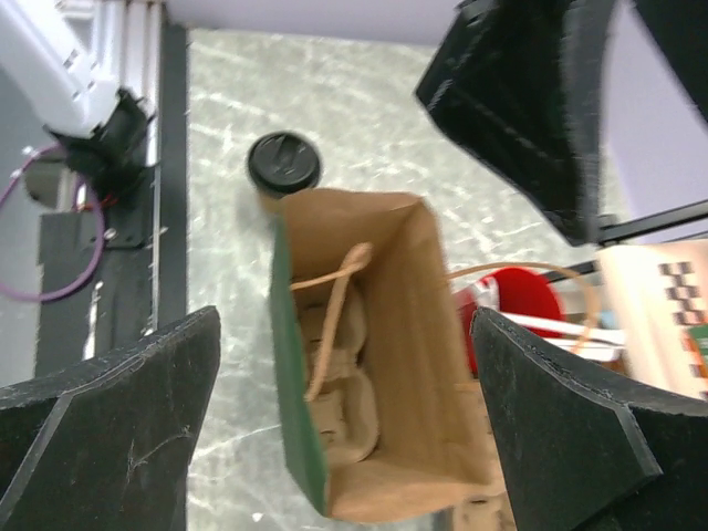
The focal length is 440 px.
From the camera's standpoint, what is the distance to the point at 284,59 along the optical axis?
68.2 cm

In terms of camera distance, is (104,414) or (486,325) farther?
(486,325)

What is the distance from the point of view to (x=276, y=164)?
0.504 meters

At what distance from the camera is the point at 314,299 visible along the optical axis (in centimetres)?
52.8

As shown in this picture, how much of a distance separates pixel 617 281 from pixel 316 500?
33.2 cm

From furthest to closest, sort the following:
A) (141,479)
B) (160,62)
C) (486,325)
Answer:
1. (160,62)
2. (486,325)
3. (141,479)

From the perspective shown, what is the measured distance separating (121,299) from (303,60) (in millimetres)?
450

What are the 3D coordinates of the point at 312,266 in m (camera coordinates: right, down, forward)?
(-0.048, 0.003, 0.424)

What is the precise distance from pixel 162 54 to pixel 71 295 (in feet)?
1.236

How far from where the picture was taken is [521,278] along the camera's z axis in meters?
0.492

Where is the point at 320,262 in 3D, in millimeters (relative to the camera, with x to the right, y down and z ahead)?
(-40, 0, 417)

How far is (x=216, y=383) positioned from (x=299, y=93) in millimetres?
438

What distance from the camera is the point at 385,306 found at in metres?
0.448

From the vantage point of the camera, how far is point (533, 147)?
0.506 ft

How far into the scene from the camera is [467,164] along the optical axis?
0.695 meters

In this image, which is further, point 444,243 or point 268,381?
point 444,243

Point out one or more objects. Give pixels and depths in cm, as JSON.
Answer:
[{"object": "bag", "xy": [364, 365], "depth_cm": 51.9}, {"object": "cardboard cup carrier", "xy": [343, 387], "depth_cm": 51.1}]

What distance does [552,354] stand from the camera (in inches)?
3.91
